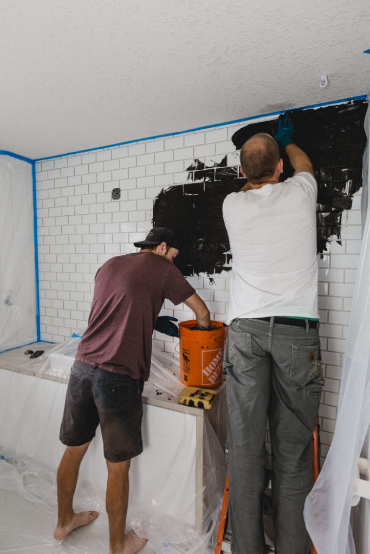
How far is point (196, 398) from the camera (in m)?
1.972
